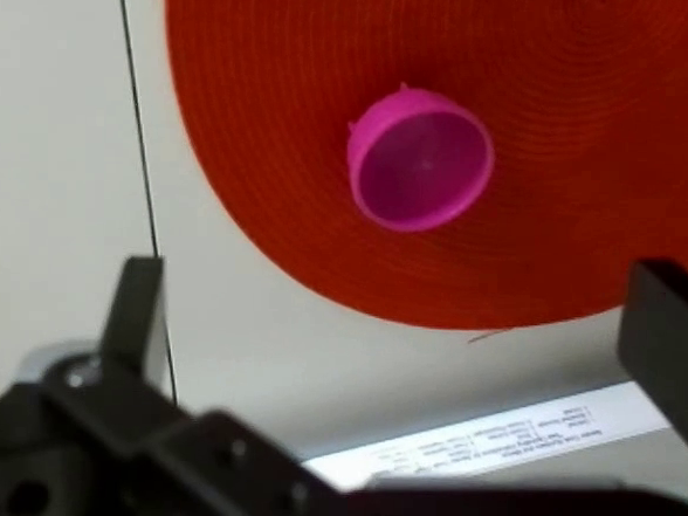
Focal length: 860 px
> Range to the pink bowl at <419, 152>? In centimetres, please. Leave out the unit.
36.0
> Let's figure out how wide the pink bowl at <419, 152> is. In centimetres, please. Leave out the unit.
5.9
